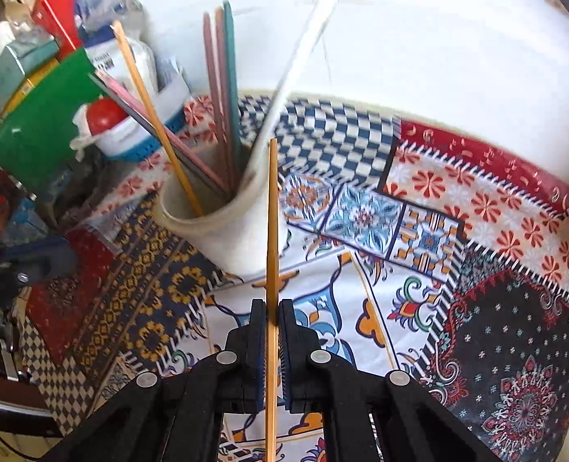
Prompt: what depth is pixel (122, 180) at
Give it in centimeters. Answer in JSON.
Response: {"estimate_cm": 33.3}

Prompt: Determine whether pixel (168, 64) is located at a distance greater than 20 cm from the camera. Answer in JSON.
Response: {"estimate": true}

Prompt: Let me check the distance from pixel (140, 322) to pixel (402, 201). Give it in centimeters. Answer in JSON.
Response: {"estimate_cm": 30.0}

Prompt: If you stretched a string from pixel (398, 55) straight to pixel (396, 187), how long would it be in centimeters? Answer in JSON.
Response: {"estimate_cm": 14.1}

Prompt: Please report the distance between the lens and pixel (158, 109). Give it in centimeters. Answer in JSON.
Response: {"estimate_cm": 29.3}

